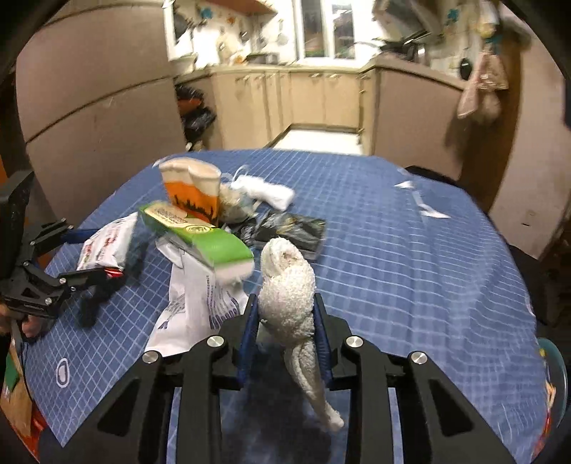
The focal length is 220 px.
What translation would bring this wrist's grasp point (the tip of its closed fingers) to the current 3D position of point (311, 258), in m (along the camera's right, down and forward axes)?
(0.022, -0.023, 0.072)

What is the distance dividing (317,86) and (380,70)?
5.200ft

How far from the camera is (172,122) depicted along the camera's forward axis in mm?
656

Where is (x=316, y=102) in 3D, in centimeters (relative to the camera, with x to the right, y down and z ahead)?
(34.4, -157.4, 205.8)

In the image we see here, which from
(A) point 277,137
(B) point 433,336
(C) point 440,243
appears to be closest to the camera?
(B) point 433,336

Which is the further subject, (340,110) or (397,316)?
(340,110)

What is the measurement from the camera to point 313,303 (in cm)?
11.0

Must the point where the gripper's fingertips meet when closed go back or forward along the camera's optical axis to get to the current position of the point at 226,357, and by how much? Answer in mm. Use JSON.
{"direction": "back", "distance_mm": 59}

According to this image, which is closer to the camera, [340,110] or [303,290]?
[303,290]

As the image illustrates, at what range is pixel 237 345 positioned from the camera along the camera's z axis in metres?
0.08

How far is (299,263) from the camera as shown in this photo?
0.12 metres

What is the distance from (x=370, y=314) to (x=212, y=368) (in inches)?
5.41

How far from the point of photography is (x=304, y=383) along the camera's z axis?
0.09m

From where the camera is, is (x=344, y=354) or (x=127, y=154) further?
(x=127, y=154)

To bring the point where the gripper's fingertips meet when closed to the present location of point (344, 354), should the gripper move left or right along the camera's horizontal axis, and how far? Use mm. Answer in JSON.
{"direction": "right", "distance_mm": 21}

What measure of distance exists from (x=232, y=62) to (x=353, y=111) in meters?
1.39

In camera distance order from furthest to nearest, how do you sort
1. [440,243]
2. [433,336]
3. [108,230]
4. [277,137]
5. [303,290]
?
1. [277,137]
2. [440,243]
3. [108,230]
4. [433,336]
5. [303,290]

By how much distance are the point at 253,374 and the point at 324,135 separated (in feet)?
8.05

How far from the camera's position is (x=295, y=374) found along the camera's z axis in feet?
0.31

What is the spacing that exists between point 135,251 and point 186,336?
0.17m

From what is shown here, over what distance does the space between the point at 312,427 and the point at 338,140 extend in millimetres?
2305

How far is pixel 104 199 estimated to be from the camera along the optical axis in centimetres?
47.8

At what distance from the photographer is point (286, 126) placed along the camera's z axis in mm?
2121

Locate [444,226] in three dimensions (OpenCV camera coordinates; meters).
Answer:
(0.273, -0.030, 0.304)

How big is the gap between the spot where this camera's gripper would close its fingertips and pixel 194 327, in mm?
66

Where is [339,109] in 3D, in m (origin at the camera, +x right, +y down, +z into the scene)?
(0.591, -1.478, 2.036)

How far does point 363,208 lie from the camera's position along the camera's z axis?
26.5 cm
